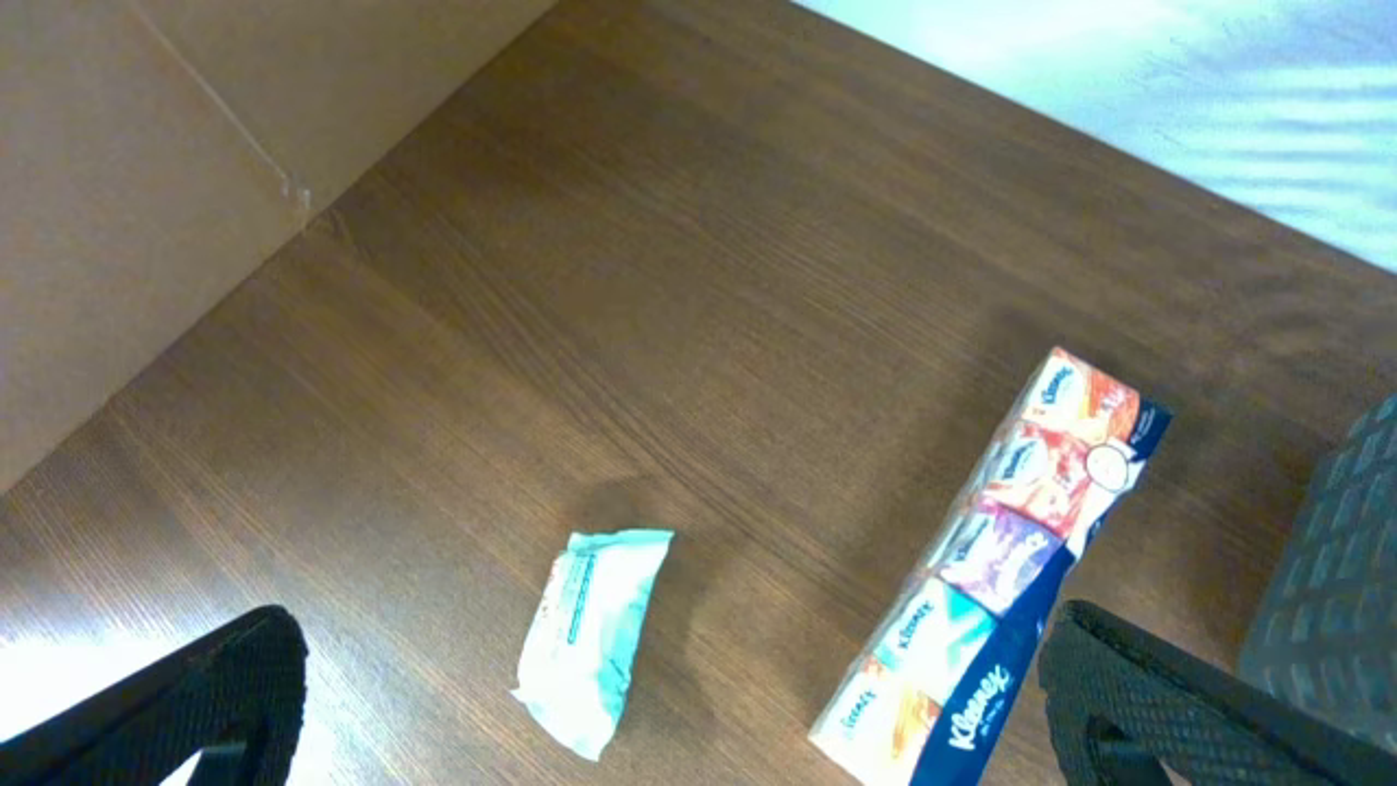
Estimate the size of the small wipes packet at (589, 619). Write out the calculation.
True size ≈ 11.3 cm
Opposite edges: (556, 738), (614, 532)
Size in pixels = √((614 - 556)² + (738 - 532)²) = 214 px
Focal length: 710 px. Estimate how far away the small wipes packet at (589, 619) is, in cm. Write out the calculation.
Depth = focal length · true size / size in pixels = 710 · 11.3 / 214 = 37.5 cm
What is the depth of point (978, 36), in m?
0.552
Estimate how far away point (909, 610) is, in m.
0.373
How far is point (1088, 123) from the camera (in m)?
0.548
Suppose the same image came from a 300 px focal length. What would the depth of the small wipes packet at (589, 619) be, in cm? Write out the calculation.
Depth = focal length · true size / size in pixels = 300 · 11.3 / 214 = 15.8 cm
